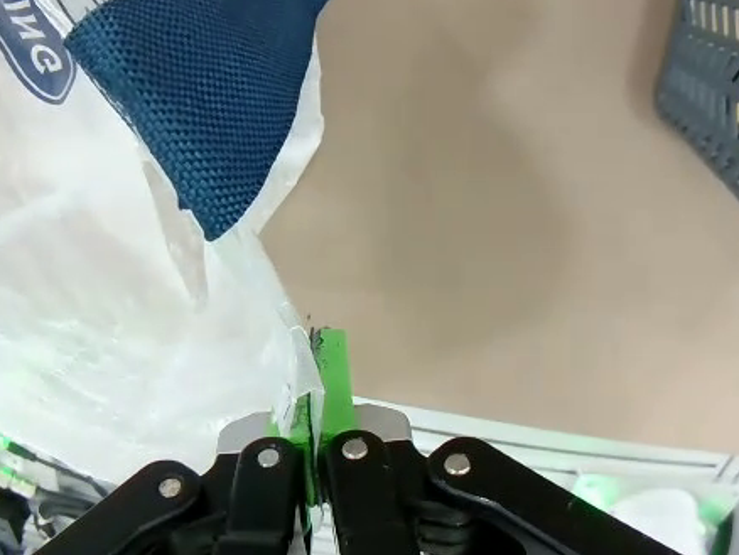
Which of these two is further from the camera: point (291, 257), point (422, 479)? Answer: Point (291, 257)
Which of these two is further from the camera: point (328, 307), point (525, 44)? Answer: Point (328, 307)
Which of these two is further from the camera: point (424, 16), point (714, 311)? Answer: Point (714, 311)
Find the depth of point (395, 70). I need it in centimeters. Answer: 30.7 cm
